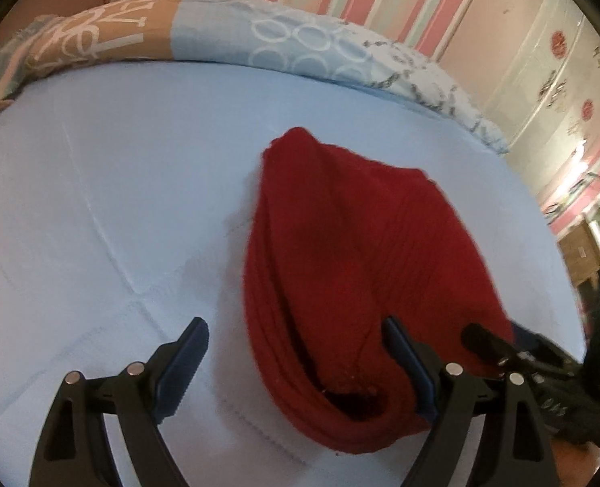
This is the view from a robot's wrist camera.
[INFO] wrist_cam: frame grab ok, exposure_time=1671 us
> Can you measure the light blue quilted bedcover at x=91, y=226 to the spot at pixel x=251, y=357? (in millimeters) Format: JSON
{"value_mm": 183}
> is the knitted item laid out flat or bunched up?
bunched up, loosely folded
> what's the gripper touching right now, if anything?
One of its fingers looks to be against the red knitted fabric, but it's not clear that it's gripping it.
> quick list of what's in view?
A red knitted item on a light blue bedcover, a patterned fabric along the far edge, a striped wall, pale decorated panels and black gripper fingers.
> Tell me the distance from the camera to the light blue quilted bedcover at x=91, y=226. (in millimeters) Format: JSON
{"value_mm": 166}
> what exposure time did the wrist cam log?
The wrist cam logged an exposure time of 1671 us.
